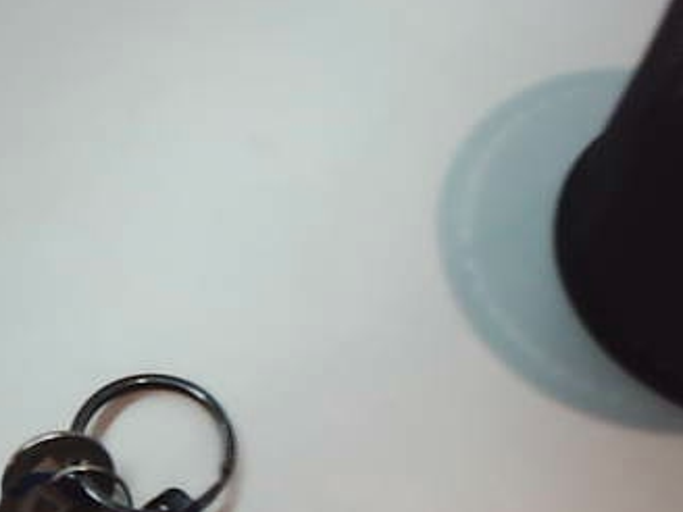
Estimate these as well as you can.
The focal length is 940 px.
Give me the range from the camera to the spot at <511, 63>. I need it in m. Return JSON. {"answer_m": 0.254}
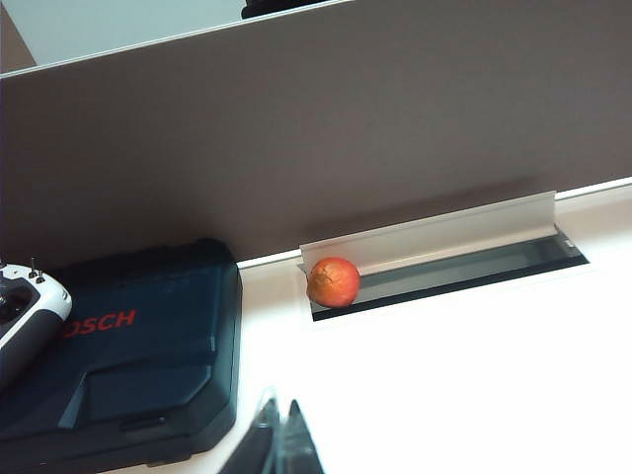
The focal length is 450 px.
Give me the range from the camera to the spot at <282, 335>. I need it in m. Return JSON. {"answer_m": 0.591}
